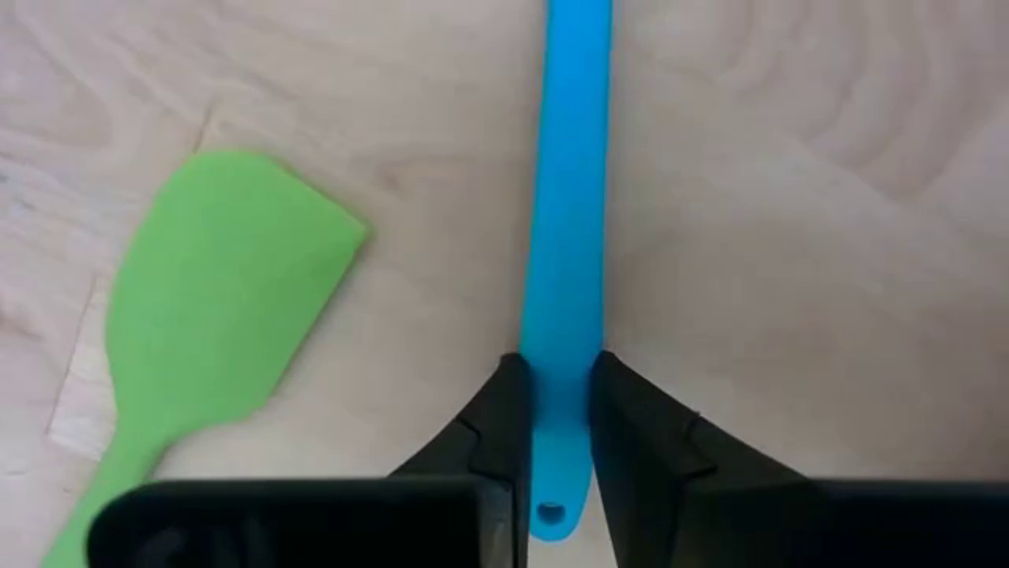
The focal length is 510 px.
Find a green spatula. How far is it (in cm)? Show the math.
Pixel: (246, 243)
Edges: (107, 332), (243, 415)
Size in the image = √((243 - 107)² + (415 - 332)²) = 159 px
Real size ≈ 3.1 cm
Distance from the camera = focal length · real size / size in the image = 510 · 3.1 / 159 = 9.9 cm
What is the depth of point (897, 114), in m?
0.093
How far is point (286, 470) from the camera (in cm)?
11.4
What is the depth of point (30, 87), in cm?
9.0
